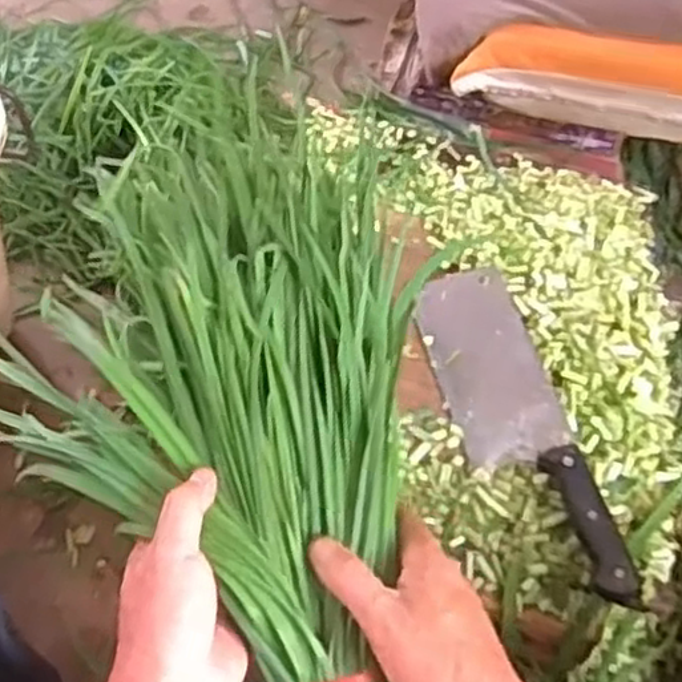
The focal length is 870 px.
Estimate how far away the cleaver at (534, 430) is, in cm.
69.1
